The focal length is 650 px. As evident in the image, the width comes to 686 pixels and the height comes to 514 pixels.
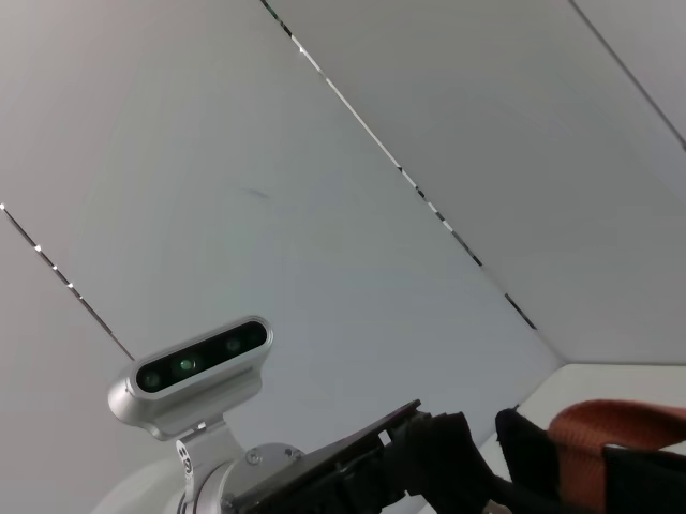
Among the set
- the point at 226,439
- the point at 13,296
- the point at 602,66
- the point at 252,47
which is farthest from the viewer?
the point at 252,47

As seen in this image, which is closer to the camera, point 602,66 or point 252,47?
point 602,66

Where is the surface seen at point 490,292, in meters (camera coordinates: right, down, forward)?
(0.185, 0.046, 0.857)

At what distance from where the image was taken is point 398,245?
837 mm

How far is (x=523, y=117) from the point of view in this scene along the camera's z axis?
1.961ft

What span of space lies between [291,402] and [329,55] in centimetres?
42.7

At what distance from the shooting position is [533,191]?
66.0cm

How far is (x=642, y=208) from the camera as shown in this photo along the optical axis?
1.826ft

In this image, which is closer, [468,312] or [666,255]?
[666,255]

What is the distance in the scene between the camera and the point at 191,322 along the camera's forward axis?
765 millimetres

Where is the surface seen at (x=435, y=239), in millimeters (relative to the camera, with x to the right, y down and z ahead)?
(112, -25, 850)

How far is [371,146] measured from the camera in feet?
2.774

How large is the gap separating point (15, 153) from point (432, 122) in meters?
0.473

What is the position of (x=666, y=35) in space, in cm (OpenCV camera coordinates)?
(20.9, -14.7, 43.3)

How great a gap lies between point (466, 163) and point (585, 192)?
6.12 inches

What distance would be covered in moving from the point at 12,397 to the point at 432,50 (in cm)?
57.6

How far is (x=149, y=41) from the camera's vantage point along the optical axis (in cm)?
79.4

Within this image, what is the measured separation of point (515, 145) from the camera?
2.080 feet

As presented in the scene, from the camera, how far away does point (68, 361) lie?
0.730 meters

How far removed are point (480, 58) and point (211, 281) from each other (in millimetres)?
398

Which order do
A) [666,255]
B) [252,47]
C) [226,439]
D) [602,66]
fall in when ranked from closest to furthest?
[226,439] < [602,66] < [666,255] < [252,47]

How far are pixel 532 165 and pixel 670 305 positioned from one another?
183mm
